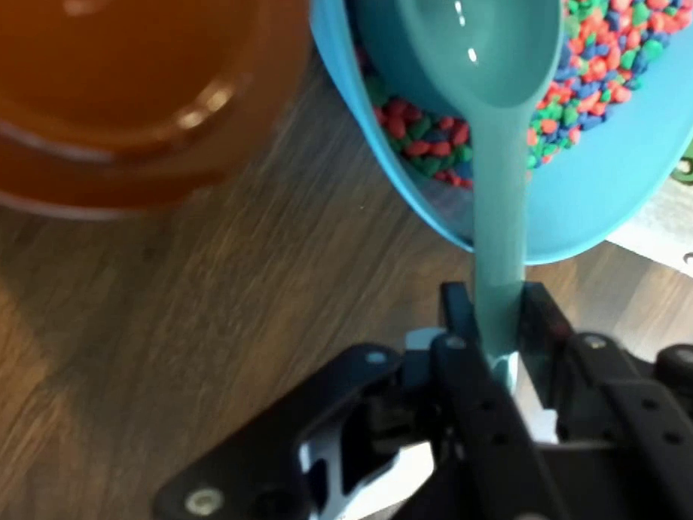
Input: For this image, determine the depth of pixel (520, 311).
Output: It's roughly 15.5 centimeters from the lens.
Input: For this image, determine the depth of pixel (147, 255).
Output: It's roughly 17.1 centimeters from the lens.
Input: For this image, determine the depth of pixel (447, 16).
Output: It's roughly 15.0 centimeters from the lens.
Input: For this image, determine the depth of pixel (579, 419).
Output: It's roughly 12.0 centimeters from the lens.
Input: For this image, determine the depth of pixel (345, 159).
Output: It's roughly 19.8 centimeters from the lens.
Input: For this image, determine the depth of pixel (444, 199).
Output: It's roughly 16.9 centimeters from the lens.
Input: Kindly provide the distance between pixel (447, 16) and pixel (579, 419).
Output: Looks like 11.0 centimeters.
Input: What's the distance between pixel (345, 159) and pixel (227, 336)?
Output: About 7.4 centimeters.
